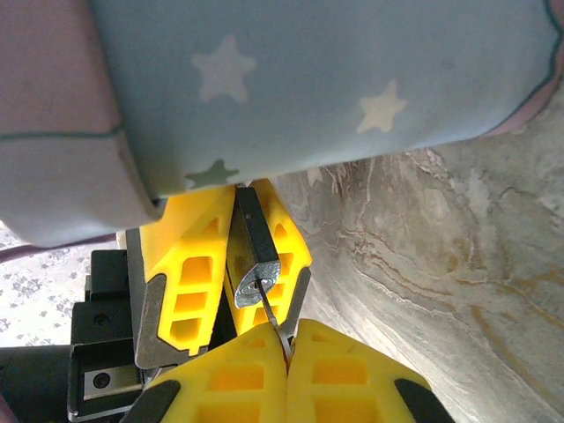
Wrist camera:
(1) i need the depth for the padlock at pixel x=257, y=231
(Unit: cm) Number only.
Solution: 10
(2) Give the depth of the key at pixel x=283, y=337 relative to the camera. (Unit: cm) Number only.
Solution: 8
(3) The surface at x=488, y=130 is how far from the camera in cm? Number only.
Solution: 6
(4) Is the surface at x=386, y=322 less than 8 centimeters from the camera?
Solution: Nope.
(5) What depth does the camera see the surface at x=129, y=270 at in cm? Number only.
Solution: 13
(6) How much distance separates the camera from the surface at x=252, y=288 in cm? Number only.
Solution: 11
